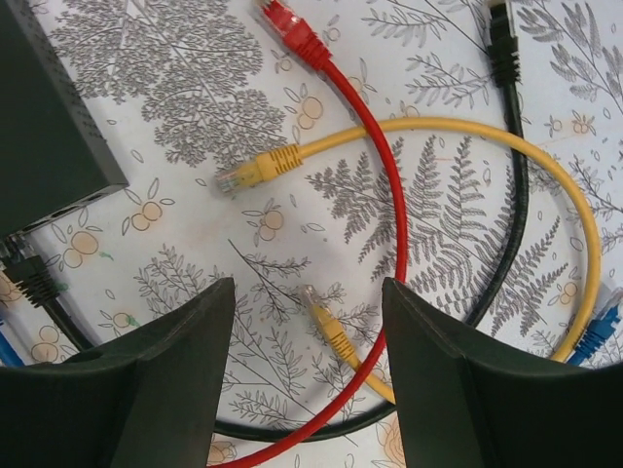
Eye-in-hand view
Question: Listing them right to left as the camera sees them, which should I name first, the loose yellow plug at (326,321) or the loose black plug at (501,44)?
[A] the loose black plug [B] the loose yellow plug
Answer: A

Question: After rotating the image 360 degrees, is the loose black plug at (501,44) on the left or right of the loose red plug at (292,29)?
[A] right [B] left
Answer: A

Question: If the photo were cut along a vertical line running between the loose blue plug at (598,331) and the loose yellow plug at (326,321), which piece would hold the loose blue plug at (598,331), the right or left one?
[A] right [B] left
Answer: A

Question: If the image is read out row by row starting from the top, is the loose black plug at (501,44) reached after the loose blue plug at (598,331)?
[A] no [B] yes
Answer: A

Question: Passing an item from the spot of the loose red plug at (292,29) to the spot of the loose blue plug at (598,331), which image direction does it move: left or right?
[A] left [B] right
Answer: B

